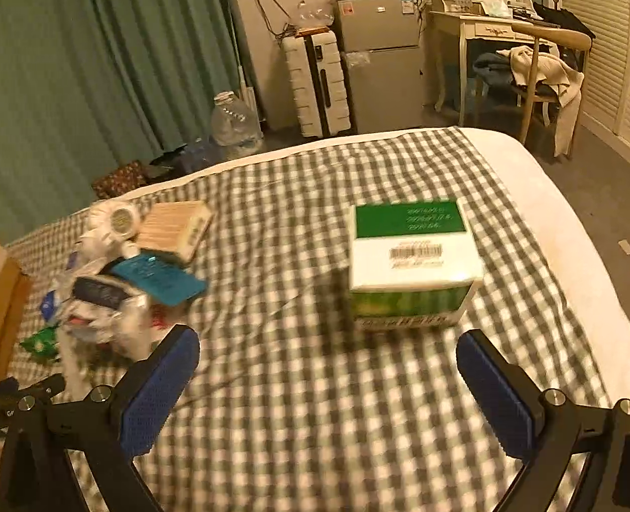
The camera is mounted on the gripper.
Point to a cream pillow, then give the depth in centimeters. Cream pillow not visible
